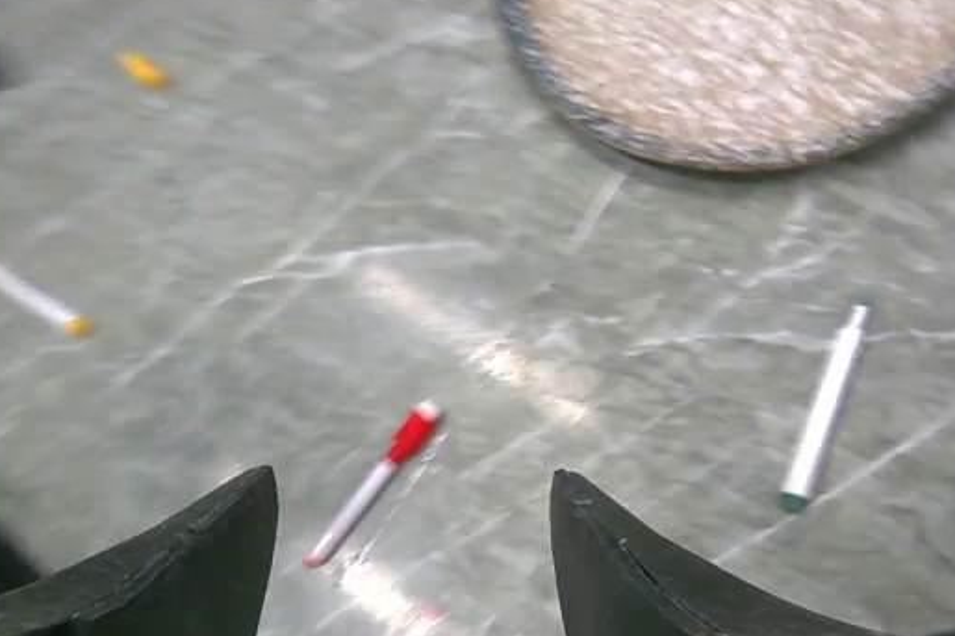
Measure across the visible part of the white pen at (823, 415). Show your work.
Physical size ≈ 11.0 cm
Endpoints: (790, 513), (864, 301)
Apparent size = √((864 − 790)² + (513 − 301)²) = 225 px
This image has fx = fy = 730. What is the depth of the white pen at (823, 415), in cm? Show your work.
Distance from the camera = focal length × physical size / apparent size = 730 × 11.0 / 225 = 35.7 cm
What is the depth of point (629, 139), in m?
0.39
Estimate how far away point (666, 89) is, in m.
0.40
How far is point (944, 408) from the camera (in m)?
0.34
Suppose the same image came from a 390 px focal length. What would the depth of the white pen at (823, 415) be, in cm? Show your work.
Distance from the camera = focal length × physical size / apparent size = 390 × 11.0 / 225 = 19.1 cm
